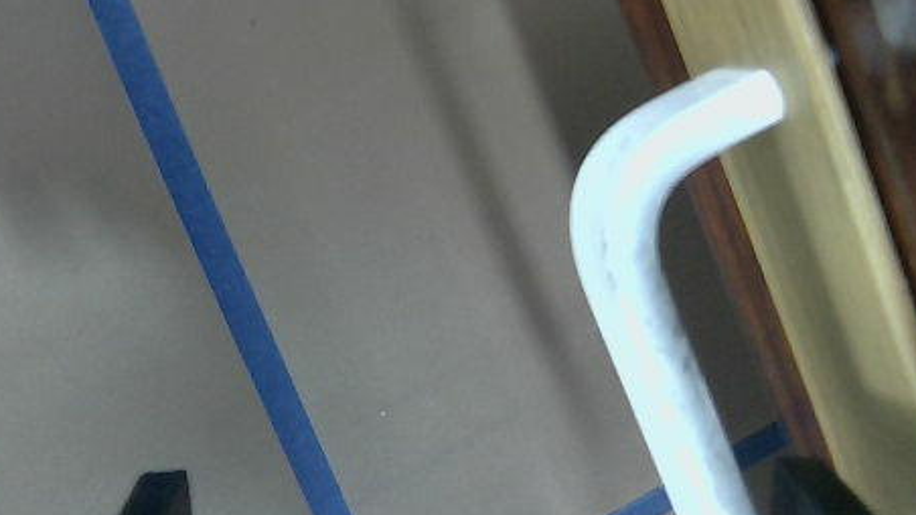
the white handle located at 655,329 side relative to gripper (left/right) = right
the white handle located at 655,329 depth value = 5.7 in
in-hand camera vertical offset from the tool axis to the white handle located at 655,329 = up: 1.2 in
